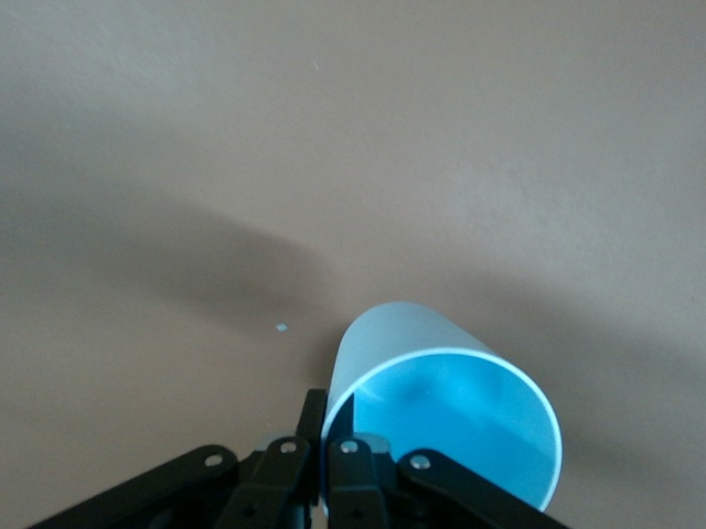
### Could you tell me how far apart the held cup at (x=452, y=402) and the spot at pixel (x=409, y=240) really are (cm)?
16.4 cm

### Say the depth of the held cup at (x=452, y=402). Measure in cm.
19.6 cm

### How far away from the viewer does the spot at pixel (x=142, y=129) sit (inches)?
12.0 in

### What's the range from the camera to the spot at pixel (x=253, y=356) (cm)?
34.8 cm

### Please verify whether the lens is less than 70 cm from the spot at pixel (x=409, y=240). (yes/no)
yes

